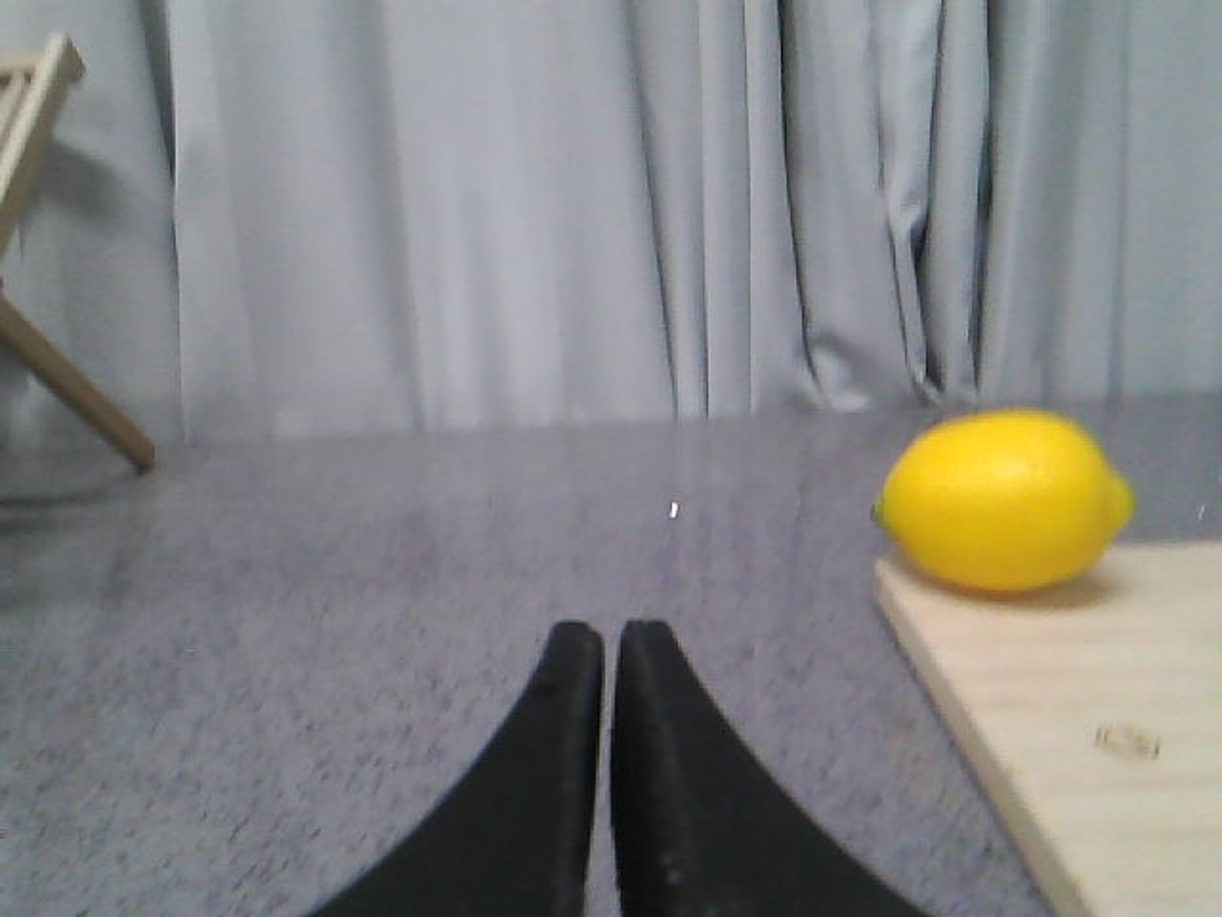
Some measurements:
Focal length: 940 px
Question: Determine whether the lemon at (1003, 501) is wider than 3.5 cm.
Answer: Yes

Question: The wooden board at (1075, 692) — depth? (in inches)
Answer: The wooden board at (1075, 692) sits about 11.9 in away.

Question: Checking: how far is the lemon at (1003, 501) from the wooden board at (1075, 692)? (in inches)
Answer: Just about 2.7 in.

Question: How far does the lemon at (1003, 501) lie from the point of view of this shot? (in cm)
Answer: Maybe 33.9 cm.

